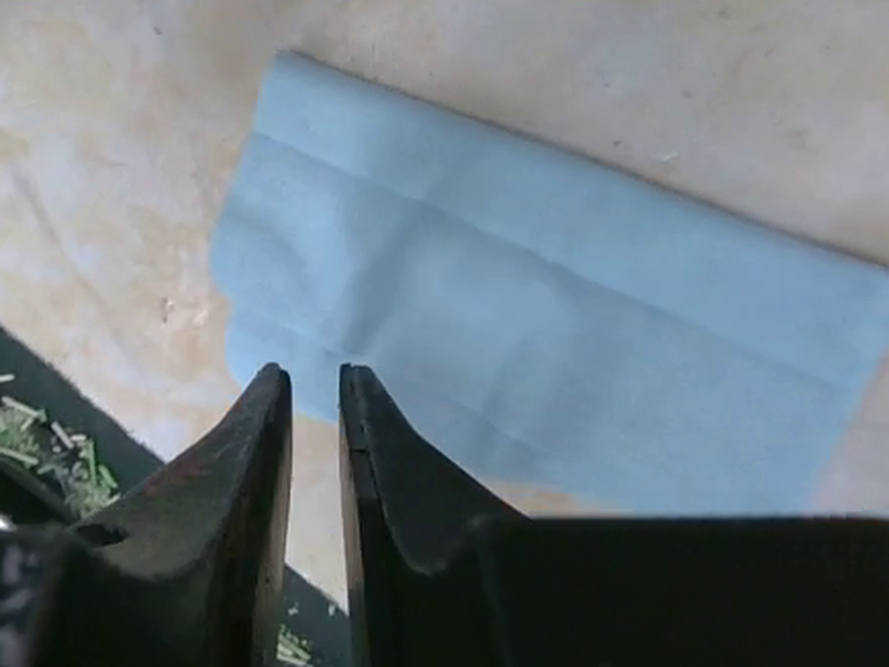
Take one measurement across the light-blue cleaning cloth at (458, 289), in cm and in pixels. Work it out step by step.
Actual size ≈ 14.1 cm
Edges: (226, 205), (842, 429)
Apparent size = √((842 − 226)² + (429 − 205)²) = 655 px
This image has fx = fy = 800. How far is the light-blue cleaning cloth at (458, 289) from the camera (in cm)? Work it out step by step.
Distance from the camera = focal length × actual size ÷ apparent size = 800 × 14.1 ÷ 655 = 17.2 cm
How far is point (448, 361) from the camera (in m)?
0.18
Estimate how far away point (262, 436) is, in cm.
10.6
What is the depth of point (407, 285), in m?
0.17
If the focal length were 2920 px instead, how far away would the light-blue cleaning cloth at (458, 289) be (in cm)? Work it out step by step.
Distance from the camera = focal length × actual size ÷ apparent size = 2920 × 14.1 ÷ 655 = 62.9 cm
